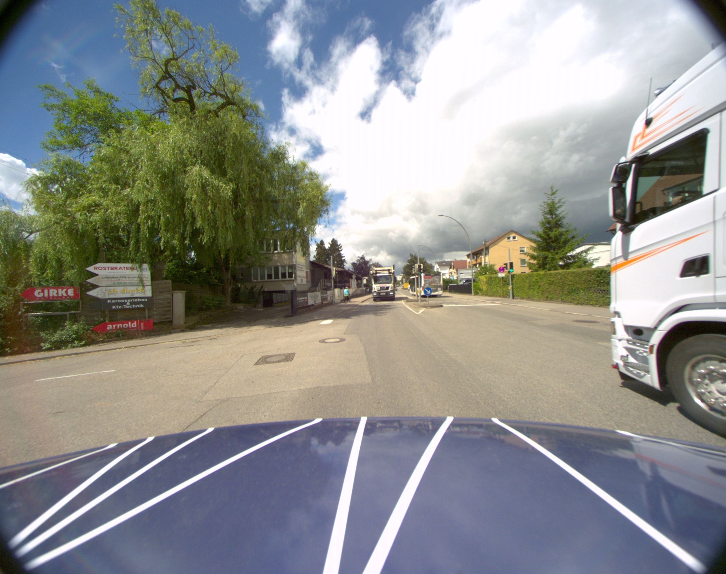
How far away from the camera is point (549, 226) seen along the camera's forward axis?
2192cm

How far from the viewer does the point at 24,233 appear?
31.4 ft

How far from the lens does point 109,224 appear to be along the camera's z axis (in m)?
10.7

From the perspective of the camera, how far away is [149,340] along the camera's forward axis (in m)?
10.4

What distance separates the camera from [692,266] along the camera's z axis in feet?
8.31

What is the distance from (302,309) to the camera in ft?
53.4

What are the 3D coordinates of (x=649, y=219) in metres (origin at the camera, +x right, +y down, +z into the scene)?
(2.94, -0.72, 2.63)

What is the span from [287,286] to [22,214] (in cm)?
2034

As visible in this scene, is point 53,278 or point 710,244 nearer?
point 710,244

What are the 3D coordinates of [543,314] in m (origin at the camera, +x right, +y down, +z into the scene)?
(9.38, 1.28, 13.37)

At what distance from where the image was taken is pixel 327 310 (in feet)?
57.4

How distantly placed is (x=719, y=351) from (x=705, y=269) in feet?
2.47

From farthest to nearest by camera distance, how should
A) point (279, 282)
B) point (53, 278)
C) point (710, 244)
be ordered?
1. point (279, 282)
2. point (53, 278)
3. point (710, 244)

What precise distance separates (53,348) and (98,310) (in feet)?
5.54

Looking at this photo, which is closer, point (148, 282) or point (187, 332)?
point (148, 282)

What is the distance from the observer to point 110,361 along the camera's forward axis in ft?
25.5

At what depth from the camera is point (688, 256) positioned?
8.39ft

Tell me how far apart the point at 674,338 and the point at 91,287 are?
15906 mm

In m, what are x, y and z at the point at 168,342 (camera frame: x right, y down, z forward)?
(-7.66, 2.06, 9.95)

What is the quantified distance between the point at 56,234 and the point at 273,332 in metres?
8.43

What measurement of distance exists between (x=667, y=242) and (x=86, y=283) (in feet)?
55.0

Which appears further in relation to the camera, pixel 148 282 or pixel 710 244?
pixel 148 282

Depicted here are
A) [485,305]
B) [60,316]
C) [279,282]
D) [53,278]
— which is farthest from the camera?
[279,282]
